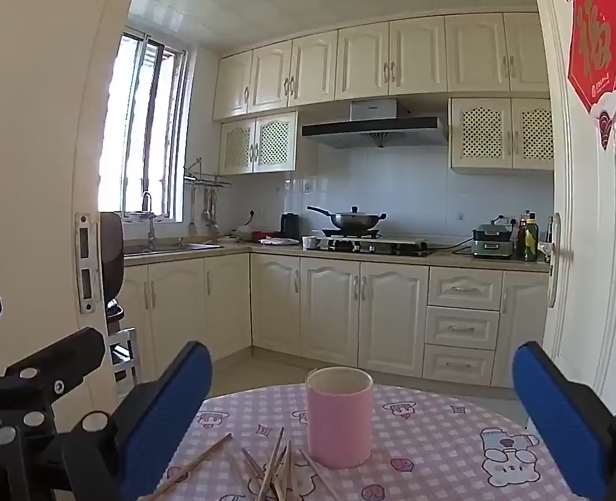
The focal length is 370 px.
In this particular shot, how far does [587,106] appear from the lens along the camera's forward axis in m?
0.55

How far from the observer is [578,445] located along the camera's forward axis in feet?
0.21

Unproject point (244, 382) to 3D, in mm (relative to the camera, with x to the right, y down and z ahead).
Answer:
(-397, 793, 2142)

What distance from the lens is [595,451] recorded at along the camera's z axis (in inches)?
2.25

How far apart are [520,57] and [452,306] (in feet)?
4.91

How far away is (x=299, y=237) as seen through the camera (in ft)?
9.49

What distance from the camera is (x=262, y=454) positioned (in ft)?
1.41

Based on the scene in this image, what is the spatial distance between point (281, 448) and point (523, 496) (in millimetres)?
305

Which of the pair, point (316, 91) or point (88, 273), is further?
point (316, 91)

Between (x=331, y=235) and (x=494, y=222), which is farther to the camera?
(x=331, y=235)

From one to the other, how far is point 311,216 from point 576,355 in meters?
2.37

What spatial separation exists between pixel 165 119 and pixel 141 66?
0.47 meters

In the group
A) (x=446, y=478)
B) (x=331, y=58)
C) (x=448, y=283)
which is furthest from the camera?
(x=331, y=58)

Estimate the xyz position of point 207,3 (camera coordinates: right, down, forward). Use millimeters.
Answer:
(-703, -1557, 1965)

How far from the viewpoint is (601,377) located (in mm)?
467

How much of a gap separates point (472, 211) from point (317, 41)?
1.59 meters

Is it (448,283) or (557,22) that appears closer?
(557,22)

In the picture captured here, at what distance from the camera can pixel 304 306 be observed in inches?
91.96

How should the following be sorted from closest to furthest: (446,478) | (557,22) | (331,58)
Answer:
1. (446,478)
2. (557,22)
3. (331,58)

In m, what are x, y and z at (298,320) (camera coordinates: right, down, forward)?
(-0.069, 0.446, 2.374)

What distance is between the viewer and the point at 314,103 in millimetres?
2373

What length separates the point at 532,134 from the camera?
5.885 feet

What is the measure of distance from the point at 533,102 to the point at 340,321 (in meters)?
1.76
